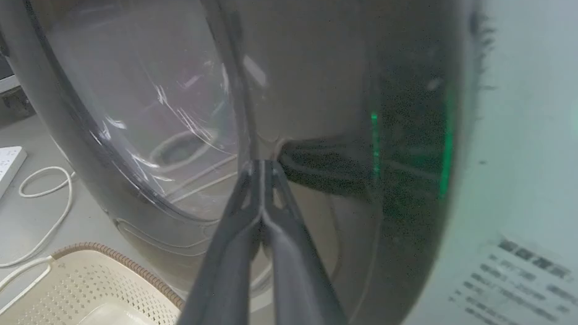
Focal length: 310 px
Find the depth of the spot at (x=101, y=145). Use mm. 343 mm.
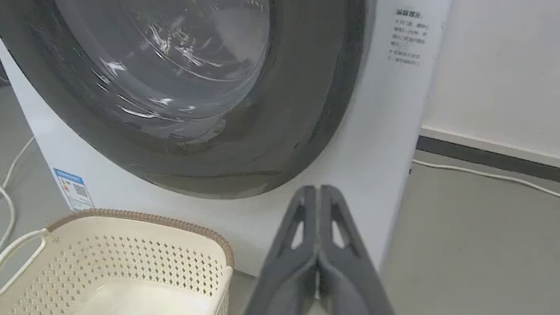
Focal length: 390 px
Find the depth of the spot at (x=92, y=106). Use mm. 537 mm.
